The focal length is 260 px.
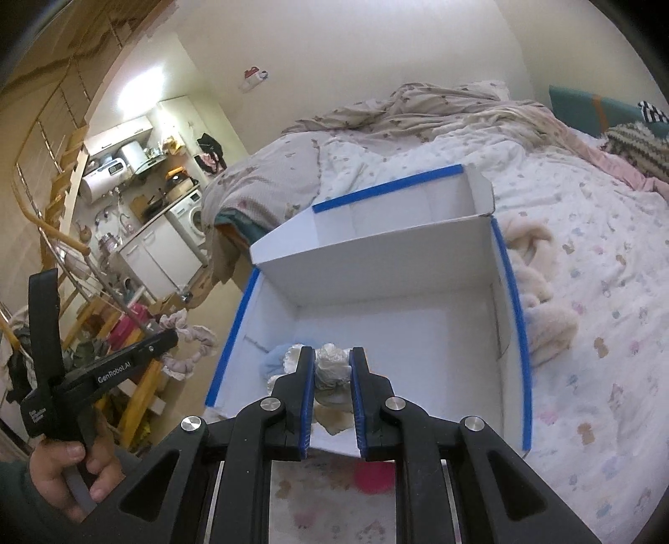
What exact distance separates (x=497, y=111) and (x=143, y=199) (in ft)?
11.409

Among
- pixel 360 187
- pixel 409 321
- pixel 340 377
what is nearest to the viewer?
pixel 340 377

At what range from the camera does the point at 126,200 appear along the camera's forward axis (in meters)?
2.201

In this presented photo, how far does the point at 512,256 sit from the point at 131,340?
6.320 ft

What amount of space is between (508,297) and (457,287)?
0.136 metres

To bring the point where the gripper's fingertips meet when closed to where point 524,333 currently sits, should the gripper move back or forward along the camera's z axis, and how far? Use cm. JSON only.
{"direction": "forward", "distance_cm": 2.4}

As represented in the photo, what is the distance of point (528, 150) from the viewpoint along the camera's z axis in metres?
0.641

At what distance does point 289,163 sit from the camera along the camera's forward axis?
2.868 ft

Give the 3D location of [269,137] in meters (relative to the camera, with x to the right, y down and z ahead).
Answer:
(-0.448, -1.082, 1.561)

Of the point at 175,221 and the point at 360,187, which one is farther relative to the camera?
the point at 175,221

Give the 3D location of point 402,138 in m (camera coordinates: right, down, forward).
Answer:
(0.364, -0.795, 1.149)

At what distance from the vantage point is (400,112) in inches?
44.95

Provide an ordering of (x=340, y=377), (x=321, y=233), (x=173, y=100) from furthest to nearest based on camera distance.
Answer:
(x=173, y=100) > (x=321, y=233) > (x=340, y=377)

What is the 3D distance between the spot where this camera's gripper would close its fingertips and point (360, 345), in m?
0.235

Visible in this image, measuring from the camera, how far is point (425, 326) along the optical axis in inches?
12.83

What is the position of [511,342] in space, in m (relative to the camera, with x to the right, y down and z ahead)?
(0.166, 0.049, 0.193)

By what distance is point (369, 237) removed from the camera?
0.294 meters

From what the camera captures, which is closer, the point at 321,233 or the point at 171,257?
the point at 321,233

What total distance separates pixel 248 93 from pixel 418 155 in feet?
4.431

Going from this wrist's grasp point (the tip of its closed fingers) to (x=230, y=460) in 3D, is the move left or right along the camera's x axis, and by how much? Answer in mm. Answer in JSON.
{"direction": "left", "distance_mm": 27}

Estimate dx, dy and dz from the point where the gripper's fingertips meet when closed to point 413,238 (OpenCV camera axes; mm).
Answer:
(91, -96, 151)

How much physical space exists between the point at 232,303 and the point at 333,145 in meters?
1.289

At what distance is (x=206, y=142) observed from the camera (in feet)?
8.921

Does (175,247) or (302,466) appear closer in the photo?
(302,466)

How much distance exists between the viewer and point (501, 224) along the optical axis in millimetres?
351

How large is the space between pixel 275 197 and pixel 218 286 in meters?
1.714

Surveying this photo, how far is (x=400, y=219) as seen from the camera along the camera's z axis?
482 millimetres
